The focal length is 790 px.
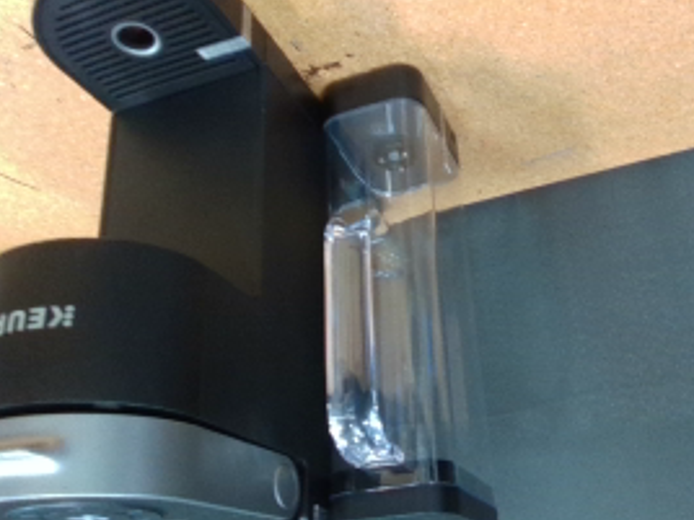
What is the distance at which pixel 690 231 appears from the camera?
2.080 feet

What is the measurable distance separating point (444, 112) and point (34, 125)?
1.013ft

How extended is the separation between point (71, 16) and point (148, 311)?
0.211 metres

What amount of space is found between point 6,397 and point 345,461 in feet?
0.624

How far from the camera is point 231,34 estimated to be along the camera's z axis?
48.8 centimetres

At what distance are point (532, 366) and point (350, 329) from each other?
0.263m

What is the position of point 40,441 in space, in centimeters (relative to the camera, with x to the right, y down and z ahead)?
(-12.2, 7.2, 32.3)

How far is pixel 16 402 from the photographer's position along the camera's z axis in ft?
1.097

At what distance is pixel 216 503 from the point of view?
1.183 feet

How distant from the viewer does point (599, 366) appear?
0.622 metres

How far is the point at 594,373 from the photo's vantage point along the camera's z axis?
2.040ft

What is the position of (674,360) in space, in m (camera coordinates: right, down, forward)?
(0.251, 0.078, 0.599)

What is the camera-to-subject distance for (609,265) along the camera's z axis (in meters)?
0.652

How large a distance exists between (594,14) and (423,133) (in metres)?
0.134

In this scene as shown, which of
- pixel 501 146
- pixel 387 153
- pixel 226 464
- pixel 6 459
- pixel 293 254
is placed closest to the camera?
pixel 6 459

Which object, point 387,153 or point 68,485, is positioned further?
point 387,153

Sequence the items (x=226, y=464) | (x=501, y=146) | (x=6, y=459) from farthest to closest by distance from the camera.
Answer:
(x=501, y=146), (x=226, y=464), (x=6, y=459)

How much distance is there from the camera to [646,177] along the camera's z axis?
0.668m

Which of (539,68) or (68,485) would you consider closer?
(68,485)

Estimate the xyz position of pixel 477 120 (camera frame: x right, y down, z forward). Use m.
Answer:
(0.102, -0.109, 0.616)

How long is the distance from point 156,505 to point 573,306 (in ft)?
1.350

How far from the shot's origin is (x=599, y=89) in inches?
22.96
